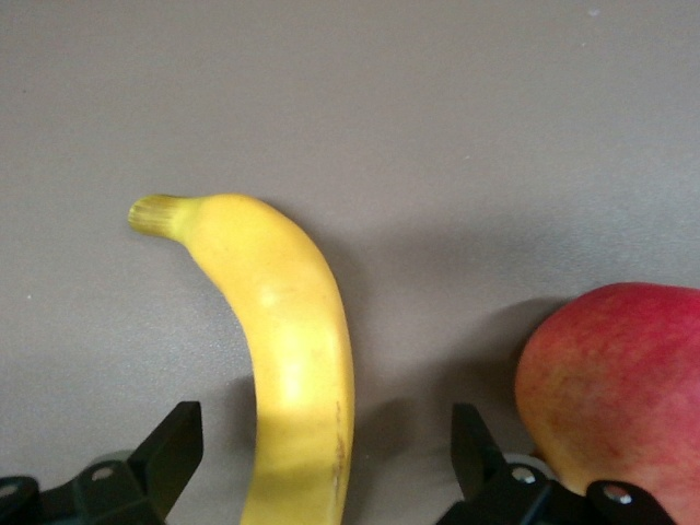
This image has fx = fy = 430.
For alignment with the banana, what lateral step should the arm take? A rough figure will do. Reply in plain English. The horizontal offset in the image from the tool tip to the banana is 19 millimeters to the left.
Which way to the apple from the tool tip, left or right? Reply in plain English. For alignment with the apple, the direction of travel is right.
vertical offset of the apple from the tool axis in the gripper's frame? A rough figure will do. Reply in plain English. In the gripper frame, the apple's up/down displacement from the approach line is 38 millimeters up.
